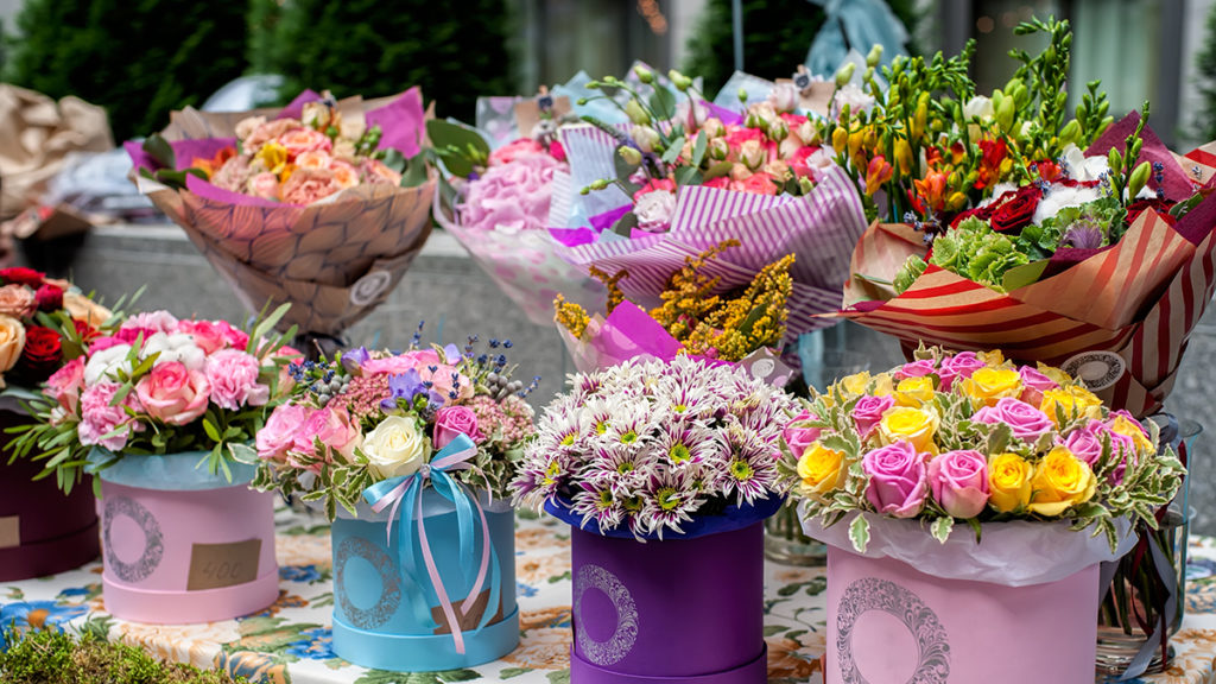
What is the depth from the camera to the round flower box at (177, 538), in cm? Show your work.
Edge pixels: (100, 538), (275, 538)
True size across the line of sight ≈ 15.6 cm
Size in the image = 275 - 100 = 175 px
Focal length ≈ 3180 px
Distance = focal length × true size / size in the image = 3180 × 15.6 / 175 = 283.5 cm
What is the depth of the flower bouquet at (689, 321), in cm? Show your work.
Edge pixels: (556, 297), (788, 315)
True size across the line of sight ≈ 19.9 cm
Size in the image = √((788 - 556)² + (315 - 297)²) = 233 px
Distance = focal length × true size / size in the image = 3180 × 19.9 / 233 = 271.6 cm
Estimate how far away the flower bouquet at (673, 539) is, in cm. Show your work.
Edge pixels: (654, 357), (654, 683)
True size across the line of sight ≈ 26.7 cm
Size in the image = 683 - 357 = 326 px
Distance = focal length × true size / size in the image = 3180 × 26.7 / 326 = 260.4 cm
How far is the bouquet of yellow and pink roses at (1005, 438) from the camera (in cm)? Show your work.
Edge pixels: (778, 475), (1185, 467)
True size across the line of sight ≈ 31.8 cm
Size in the image = √((1185 - 778)² + (475 - 467)²) = 407 px
Distance = focal length × true size / size in the image = 3180 × 31.8 / 407 = 248.5 cm
